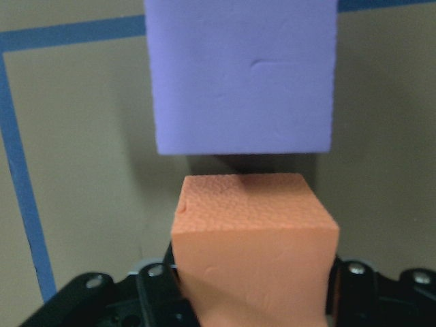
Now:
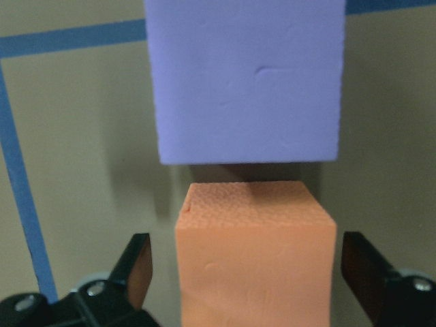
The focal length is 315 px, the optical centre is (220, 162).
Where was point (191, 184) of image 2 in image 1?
[186, 178]
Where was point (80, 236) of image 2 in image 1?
[78, 228]
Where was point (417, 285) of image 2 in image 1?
on the gripper
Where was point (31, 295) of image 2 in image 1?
on the gripper
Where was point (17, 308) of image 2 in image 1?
on the gripper
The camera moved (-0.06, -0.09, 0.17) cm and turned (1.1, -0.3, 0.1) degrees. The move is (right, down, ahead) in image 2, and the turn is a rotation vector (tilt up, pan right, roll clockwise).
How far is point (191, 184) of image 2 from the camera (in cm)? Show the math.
In image 1: (186, 178)
Lens distortion: small
Corrected for the turn = (186, 178) rotated by (-1.1, 0.3, -0.1) degrees = (188, 184)
Shift in x = 188 − 191 = -3 px, too small to triangulate
Depth ≈ 17.2 cm
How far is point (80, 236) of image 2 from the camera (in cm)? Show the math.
In image 1: (78, 228)
Lens distortion: small
Corrected for the turn = (78, 228) rotated by (-1.1, 0.3, -0.1) degrees = (80, 234)
Shift in y = 234 − 236 = -2 px, too small to triangulate
Depth ≈ 18.3 cm
